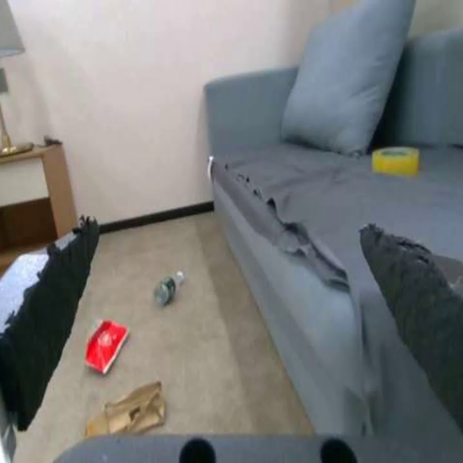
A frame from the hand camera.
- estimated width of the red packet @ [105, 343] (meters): 0.091
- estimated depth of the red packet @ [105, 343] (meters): 0.944
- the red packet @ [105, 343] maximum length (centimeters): 14.4
